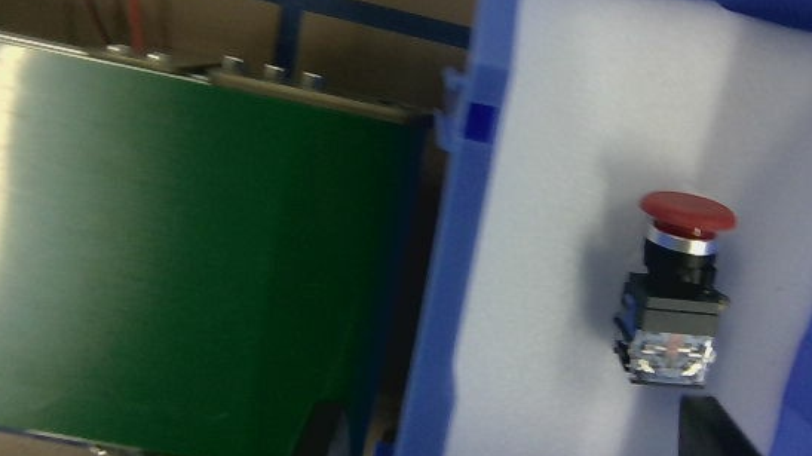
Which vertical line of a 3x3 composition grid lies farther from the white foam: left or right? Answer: Left.
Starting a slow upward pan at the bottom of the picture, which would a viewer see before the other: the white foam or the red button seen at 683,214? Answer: The red button.
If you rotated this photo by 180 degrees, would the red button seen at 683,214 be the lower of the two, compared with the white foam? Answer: No.
